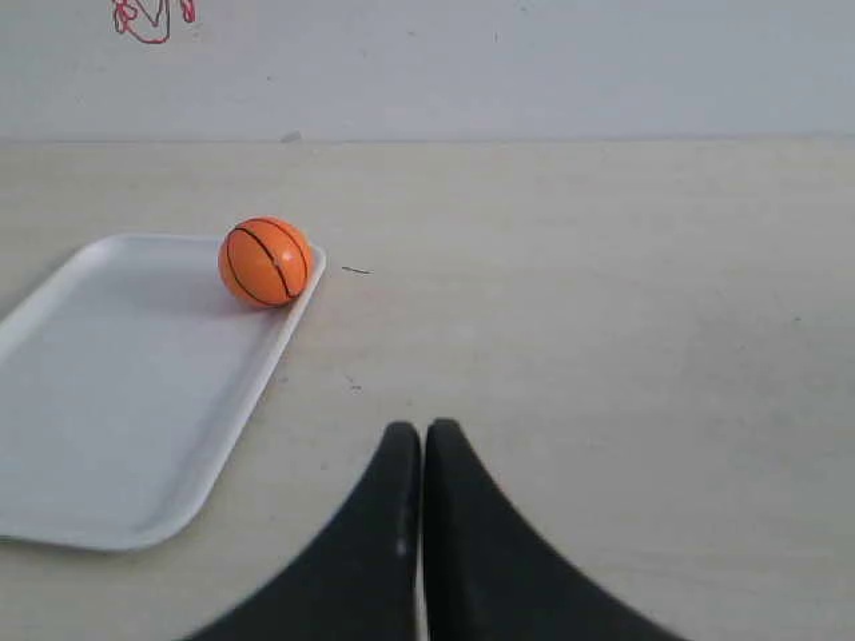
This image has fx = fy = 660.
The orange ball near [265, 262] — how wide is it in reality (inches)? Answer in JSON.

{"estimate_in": 2.4}

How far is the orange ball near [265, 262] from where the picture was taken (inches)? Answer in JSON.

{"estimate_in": 16.2}

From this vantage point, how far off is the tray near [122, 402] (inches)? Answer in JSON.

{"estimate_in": 15.0}

